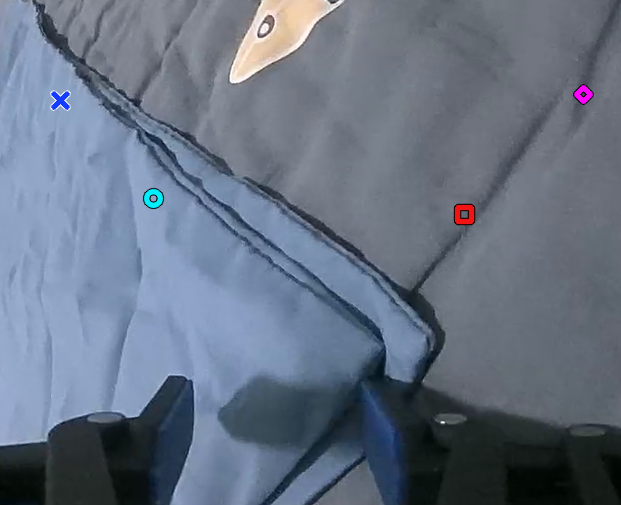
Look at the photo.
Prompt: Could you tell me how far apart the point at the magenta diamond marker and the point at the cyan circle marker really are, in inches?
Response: I'd say 6.1 inches.

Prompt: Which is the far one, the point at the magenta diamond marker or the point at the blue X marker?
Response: The farther one is the point at the blue X marker.

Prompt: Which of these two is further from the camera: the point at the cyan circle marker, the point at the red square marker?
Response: The point at the cyan circle marker, I'd say.

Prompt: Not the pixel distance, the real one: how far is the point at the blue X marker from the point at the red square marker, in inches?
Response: Best guess: 10.4 inches.

